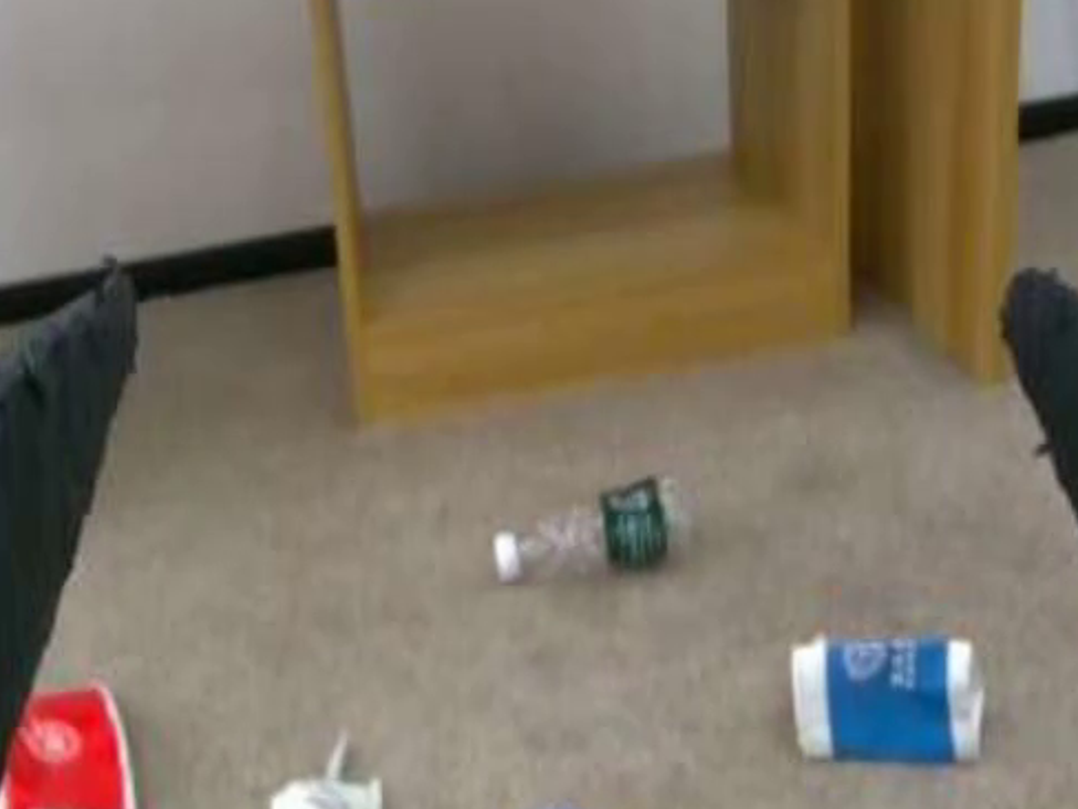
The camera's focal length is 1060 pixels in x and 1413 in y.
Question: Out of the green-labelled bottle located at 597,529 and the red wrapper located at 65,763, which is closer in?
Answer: It's the red wrapper.

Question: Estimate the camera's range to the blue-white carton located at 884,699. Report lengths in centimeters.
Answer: Maybe 70.3 cm.

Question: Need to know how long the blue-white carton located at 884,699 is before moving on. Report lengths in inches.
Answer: Approximately 4.9 in.

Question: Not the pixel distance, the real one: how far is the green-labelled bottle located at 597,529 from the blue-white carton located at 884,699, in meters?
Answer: Straight line: 0.275 m.

